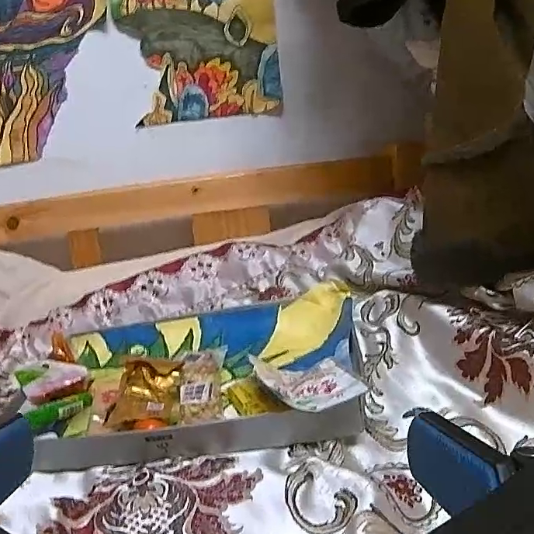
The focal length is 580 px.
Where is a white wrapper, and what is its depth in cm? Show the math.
Position in the image: (311, 387)
Edge pixels: (260, 384), (365, 385)
Span in the image = √((365 - 260)² + (385 - 384)²) = 105 px
True span ≈ 8.3 cm
Depth = focal length · true span / span in the image = 580 · 8.3 / 105 = 45.8 cm
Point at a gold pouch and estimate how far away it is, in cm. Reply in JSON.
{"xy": [146, 387], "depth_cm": 52.7}
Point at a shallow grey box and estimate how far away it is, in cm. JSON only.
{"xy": [214, 435], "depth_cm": 45.8}
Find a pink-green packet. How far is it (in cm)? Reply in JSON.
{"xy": [51, 381], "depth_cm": 59.8}
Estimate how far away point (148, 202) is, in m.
0.87
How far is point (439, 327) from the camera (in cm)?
52.4
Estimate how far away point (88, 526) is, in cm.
39.4
